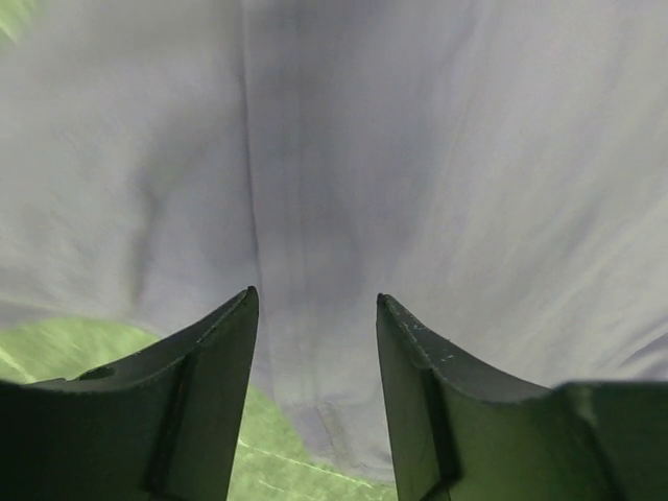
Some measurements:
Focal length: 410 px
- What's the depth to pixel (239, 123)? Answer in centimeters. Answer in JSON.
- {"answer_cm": 15.5}
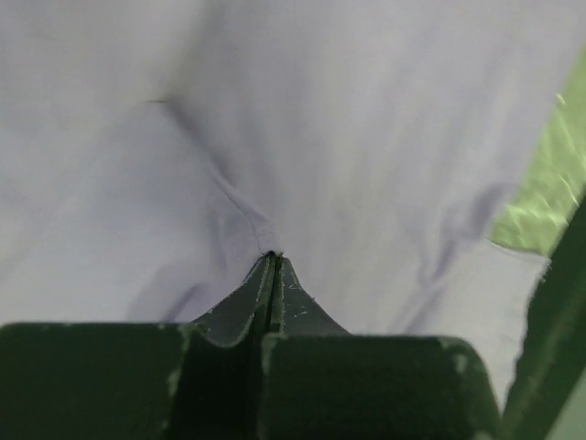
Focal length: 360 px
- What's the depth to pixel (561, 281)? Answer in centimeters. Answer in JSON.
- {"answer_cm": 31.5}
